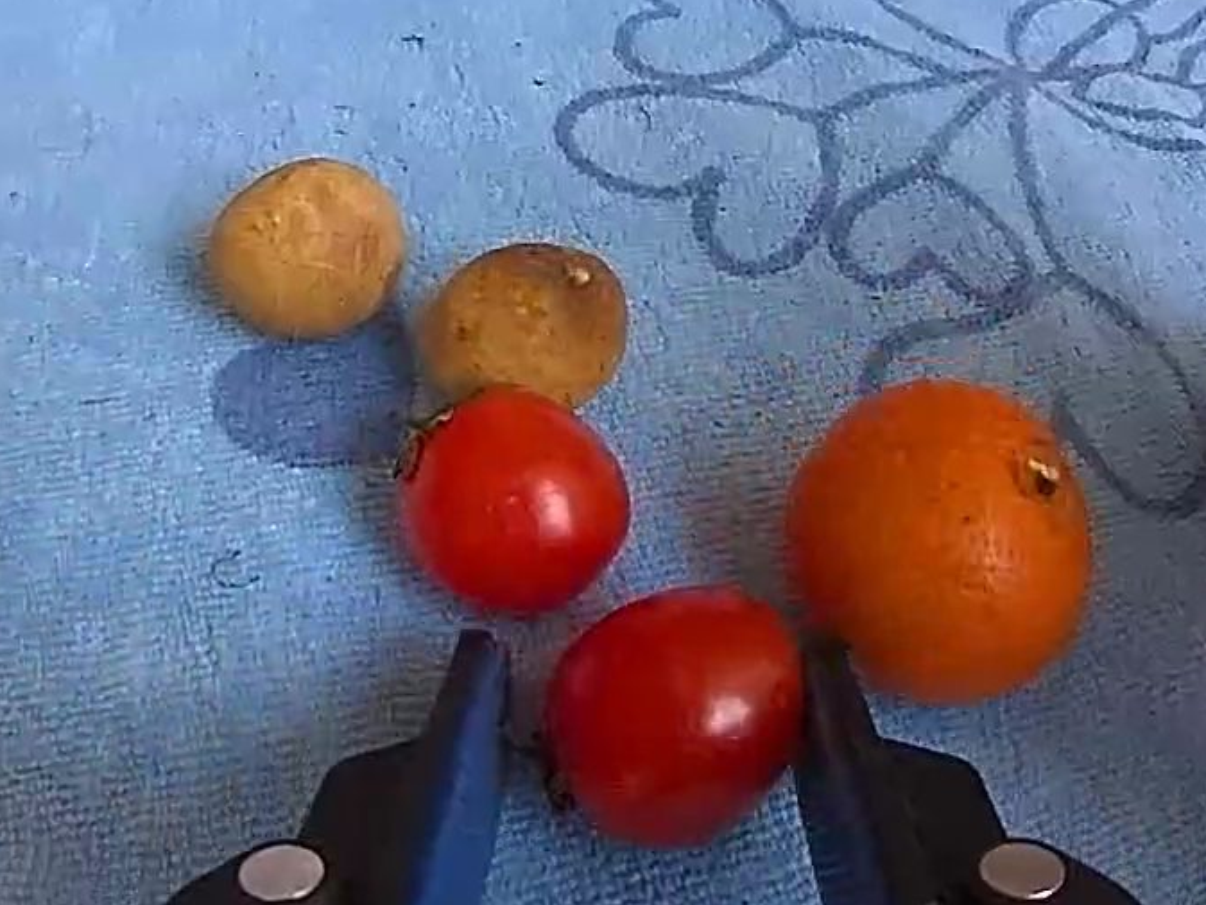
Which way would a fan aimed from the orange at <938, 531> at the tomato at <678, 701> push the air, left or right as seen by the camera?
left
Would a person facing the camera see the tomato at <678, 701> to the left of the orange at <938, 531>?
no
